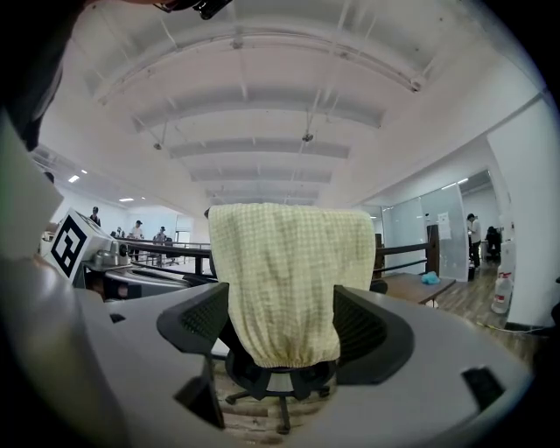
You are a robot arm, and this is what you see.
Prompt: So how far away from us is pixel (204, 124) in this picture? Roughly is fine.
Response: 245 centimeters

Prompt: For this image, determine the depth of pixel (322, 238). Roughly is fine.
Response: 13 centimeters

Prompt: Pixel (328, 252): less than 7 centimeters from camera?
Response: nope

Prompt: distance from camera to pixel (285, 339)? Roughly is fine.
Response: 11 centimeters

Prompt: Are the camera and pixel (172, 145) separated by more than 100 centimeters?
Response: yep

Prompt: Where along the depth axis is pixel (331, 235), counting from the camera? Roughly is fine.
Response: 13 centimeters

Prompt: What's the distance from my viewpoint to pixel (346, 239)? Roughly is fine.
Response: 14 centimeters

